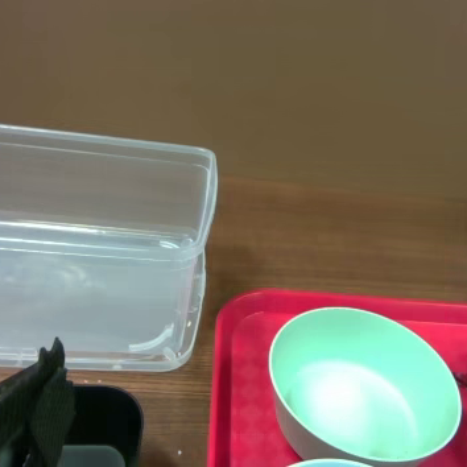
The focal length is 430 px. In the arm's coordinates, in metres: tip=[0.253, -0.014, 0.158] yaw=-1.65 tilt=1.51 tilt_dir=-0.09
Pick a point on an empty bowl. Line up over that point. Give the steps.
Empty bowl: pixel (366, 385)
Where the gripper would land: below the image
Offset right in the image ≈ 0.092 m
Offset up in the image ≈ 0.153 m
Image right, in the arm's axes = (cos(yaw), sin(yaw)) = (cos(-1.65), sin(-1.65)) = (-0.079, -0.997)
Image up, in the arm's axes = (-sin(yaw), cos(yaw)) = (0.997, -0.079)
Move = offset right × image right + offset up × image up = 0.092 × (-0.079, -0.997) + 0.153 × (0.997, -0.079) = (0.145, -0.104) m
Target = tip + move = (0.253, -0.014) + (0.145, -0.104) = (0.398, -0.118) m
Length of the move = √(0.145² + (-0.104)²) = 0.178 m
Lined up already (within 0.02 m)? 0.178 ≥ 0.02, so no
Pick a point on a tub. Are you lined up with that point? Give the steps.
Tub: pixel (27, 243)
Where the gripper would land: below the image
Offset right in the image ≈ -0.134 m
Offset up in the image ≈ 0.141 m
Image right, in the arm's axes = (cos(yaw), sin(yaw)) = (cos(-1.65), sin(-1.65)) = (-0.079, -0.997)
Image up, in the arm's axes = (-sin(yaw), cos(yaw)) = (0.997, -0.079)
Move = offset right × image right + offset up × image up = -0.134 × (-0.079, -0.997) + 0.141 × (0.997, -0.079) = (0.151, 0.122) m
Target = tip + move = (0.253, -0.014) + (0.151, 0.122) = (0.404, 0.108) m
Length of the move = √(0.151² + 0.122²) = 0.194 m
Lined up (within 0.02 m)? 0.194 ≥ 0.02, so no
